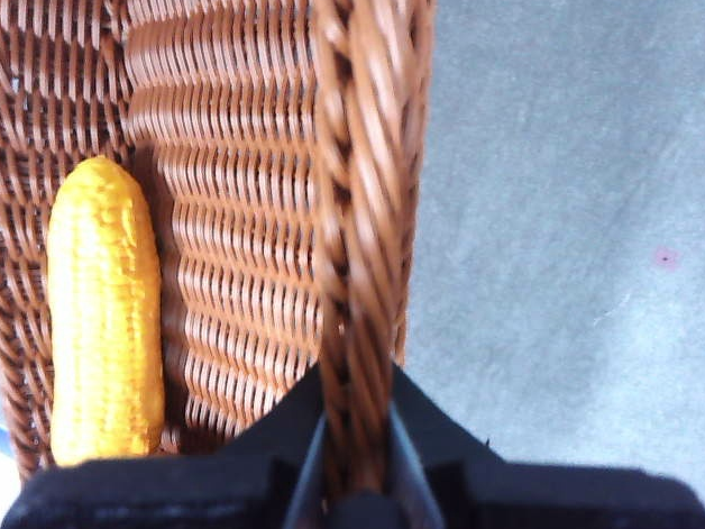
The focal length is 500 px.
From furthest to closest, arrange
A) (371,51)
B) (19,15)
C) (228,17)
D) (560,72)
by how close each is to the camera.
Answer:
(560,72) → (19,15) → (228,17) → (371,51)

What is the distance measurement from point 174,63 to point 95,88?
0.05 metres

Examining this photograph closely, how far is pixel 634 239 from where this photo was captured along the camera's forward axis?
0.26m

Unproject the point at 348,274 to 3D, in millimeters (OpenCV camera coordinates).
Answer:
(-1, 2, 95)

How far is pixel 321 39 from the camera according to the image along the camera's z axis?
0.09 m

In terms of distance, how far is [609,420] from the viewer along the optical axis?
267mm

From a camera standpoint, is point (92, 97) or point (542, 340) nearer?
point (92, 97)

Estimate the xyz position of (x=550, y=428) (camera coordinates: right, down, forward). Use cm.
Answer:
(10.8, 8.9, 27.5)

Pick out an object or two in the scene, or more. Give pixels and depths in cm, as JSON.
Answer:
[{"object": "corn cob", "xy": [106, 312], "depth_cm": 18.7}]

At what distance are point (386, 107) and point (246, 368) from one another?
124 mm

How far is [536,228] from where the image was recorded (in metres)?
0.27

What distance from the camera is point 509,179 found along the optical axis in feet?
0.89

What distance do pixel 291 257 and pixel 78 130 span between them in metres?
0.12

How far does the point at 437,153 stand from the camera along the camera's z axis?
28.1 centimetres

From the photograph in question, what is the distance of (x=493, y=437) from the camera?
284mm

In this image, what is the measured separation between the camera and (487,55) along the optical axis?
10.63 inches

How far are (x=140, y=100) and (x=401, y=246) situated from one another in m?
0.16

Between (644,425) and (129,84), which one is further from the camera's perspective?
(644,425)
